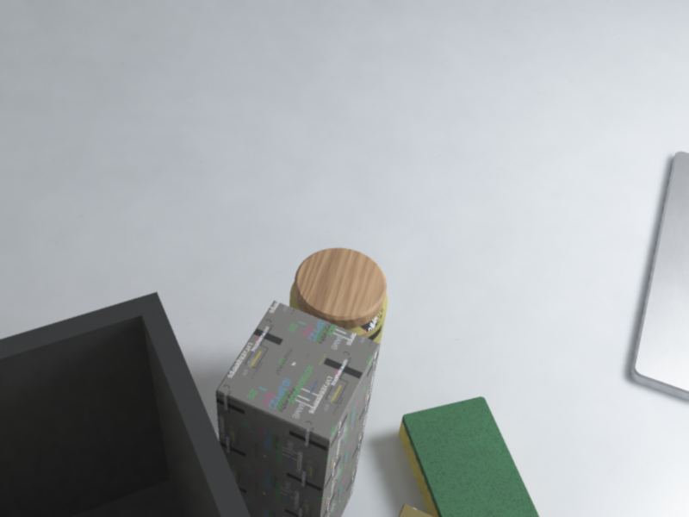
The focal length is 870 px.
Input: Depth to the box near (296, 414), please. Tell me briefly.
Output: Looks like 19.4 inches.
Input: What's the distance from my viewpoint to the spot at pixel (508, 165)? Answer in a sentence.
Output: It's 37.3 inches away.
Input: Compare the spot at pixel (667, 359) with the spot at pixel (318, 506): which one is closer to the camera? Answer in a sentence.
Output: It looks like the spot at pixel (318, 506) is nearer.
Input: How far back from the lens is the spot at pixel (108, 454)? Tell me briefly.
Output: Close to 24.2 inches.
